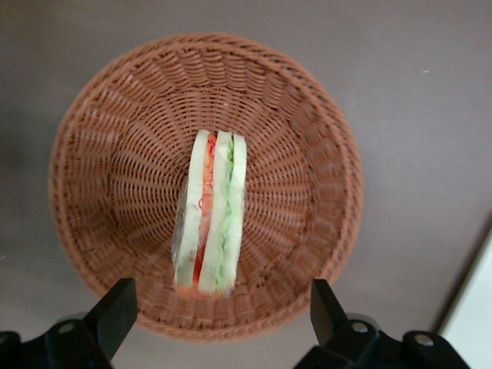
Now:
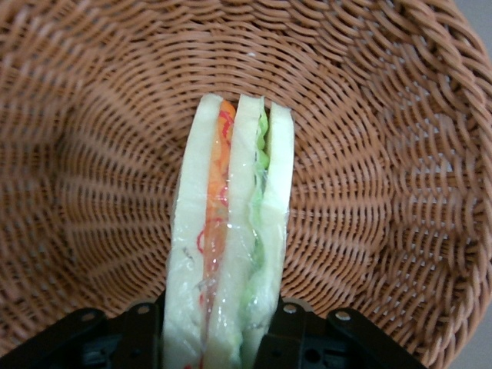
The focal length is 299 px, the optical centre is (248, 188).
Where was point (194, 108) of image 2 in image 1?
[193, 135]
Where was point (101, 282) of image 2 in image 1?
[136, 242]
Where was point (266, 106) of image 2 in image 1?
[232, 136]
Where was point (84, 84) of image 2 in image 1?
[128, 122]
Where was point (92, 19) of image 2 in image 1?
[138, 89]
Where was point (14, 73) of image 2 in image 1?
[96, 119]
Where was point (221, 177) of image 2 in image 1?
[209, 173]
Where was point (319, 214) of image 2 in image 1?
[267, 195]
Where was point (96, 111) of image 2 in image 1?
[136, 137]
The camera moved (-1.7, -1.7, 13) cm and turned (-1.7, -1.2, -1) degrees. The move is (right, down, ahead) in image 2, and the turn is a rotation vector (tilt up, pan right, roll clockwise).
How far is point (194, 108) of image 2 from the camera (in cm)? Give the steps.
Same point in image 1: (193, 135)
Lens distortion: small
Without the rotation = (193, 135) rotated by (1.7, 1.2, 1) degrees = (200, 125)
Parallax in y = 125 - 108 = 17 px
Pixels from centre = 125 - 188 = -63 px
Depth = (focal length * move down - pixels from centre * move ahead) / parallax = (299 * (-1.7) - (-63) * 13) / 17 = (-508.3 - (-819)) / 17 = 310.7 / 17 = 18.3 cm
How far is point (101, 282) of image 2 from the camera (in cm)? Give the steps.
Same point in image 1: (136, 242)
Lens distortion: small
Without the rotation = (136, 242) rotated by (1.7, 1.2, 1) degrees = (143, 231)
Parallax in y = 231 - 282 = -51 px
Pixels from centre = 231 - 188 = 43 px
Depth = (focal length * move down - pixels from centre * move ahead) / parallax = (299 * (-1.7) - 43 * 13) / (-51) = (-508.3 - 559) / (-51) = -1067.3 / (-51) = 20.9 cm
